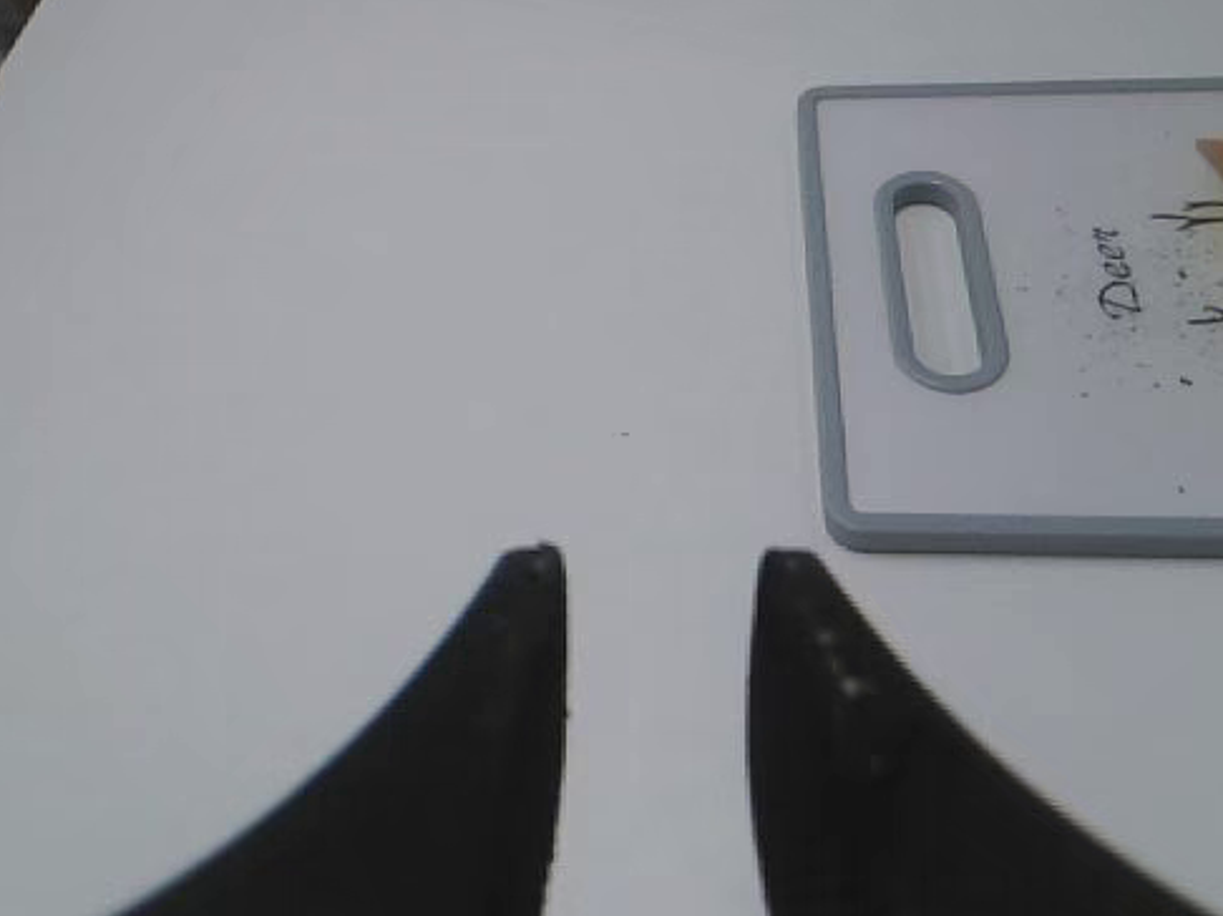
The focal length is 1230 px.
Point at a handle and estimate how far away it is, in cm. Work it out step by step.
Pixel: (907, 189)
Opposite edges: (883, 291), (993, 273)
Apparent size = √((993 - 883)² + (291 - 273)²) = 111 px
Actual size ≈ 4.2 cm
Distance = focal length · actual size / apparent size = 1230 · 4.2 / 111 = 46.5 cm
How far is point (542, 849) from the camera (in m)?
0.102
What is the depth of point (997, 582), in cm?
38.3
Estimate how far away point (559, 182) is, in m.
0.515
